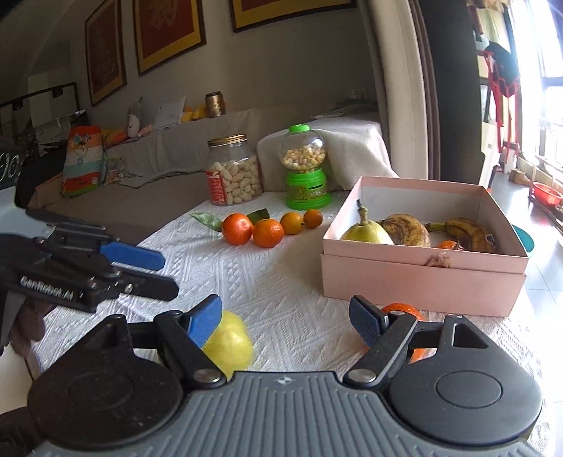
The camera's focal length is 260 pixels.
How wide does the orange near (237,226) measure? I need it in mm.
45 mm
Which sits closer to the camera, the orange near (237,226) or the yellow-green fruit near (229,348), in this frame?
the yellow-green fruit
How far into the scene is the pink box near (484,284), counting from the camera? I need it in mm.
180 mm
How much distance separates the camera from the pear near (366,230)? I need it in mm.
240 mm
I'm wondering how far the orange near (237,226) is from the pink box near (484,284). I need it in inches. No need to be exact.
12 in
